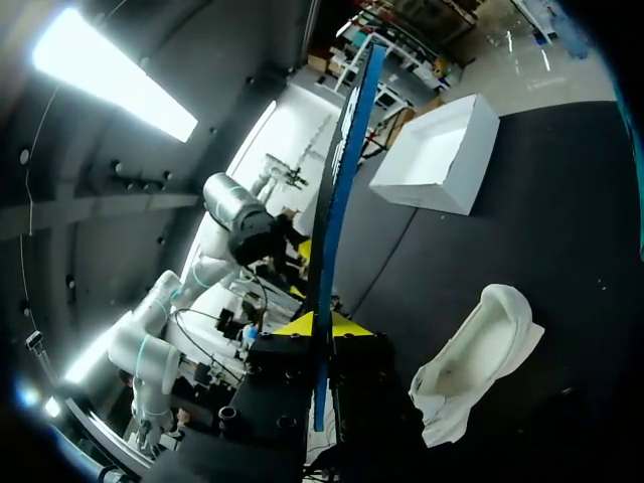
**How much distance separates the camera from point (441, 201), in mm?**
402mm

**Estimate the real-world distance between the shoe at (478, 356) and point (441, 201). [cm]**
32.1cm

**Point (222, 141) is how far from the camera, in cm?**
404.7cm

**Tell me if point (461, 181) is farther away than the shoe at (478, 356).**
Yes

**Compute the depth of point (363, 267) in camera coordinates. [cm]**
67.8cm

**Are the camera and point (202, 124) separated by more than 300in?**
No

